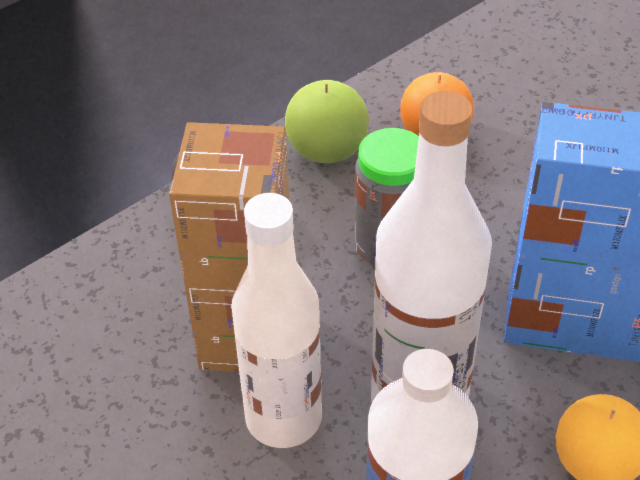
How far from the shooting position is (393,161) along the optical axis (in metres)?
0.87

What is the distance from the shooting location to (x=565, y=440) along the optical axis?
778mm

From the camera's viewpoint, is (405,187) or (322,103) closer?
(405,187)

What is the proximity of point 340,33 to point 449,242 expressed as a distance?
1964 millimetres

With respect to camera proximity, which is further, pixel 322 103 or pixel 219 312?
pixel 322 103

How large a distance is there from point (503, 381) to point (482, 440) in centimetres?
5.8

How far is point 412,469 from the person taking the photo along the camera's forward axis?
67.1 cm

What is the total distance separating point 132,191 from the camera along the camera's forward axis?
88.24 inches

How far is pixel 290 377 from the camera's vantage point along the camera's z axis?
0.76m

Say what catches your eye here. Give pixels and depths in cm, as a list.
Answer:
- bottle (422, 424): 65.9 cm

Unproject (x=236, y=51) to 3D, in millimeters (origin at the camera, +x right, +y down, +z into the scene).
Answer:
(-195, -440, 2543)

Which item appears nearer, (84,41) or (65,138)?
(65,138)

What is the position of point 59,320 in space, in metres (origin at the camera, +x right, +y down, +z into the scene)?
(-0.219, 0.068, 0.914)

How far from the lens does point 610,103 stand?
42.77 inches

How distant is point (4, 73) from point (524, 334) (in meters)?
1.91

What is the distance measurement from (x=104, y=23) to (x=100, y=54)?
0.390 feet

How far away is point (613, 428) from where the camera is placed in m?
0.76

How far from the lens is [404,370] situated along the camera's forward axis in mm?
649
